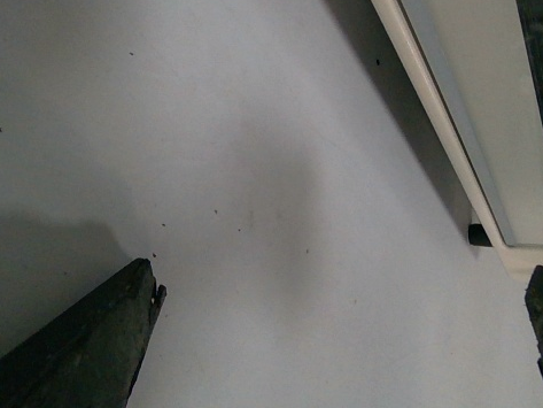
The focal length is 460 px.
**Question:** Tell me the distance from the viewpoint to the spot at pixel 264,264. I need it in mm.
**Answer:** 142 mm

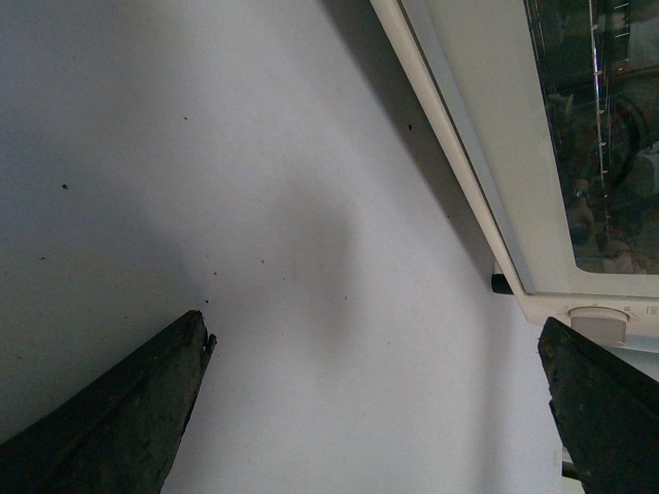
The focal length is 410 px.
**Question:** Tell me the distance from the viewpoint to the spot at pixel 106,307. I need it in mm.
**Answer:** 85 mm

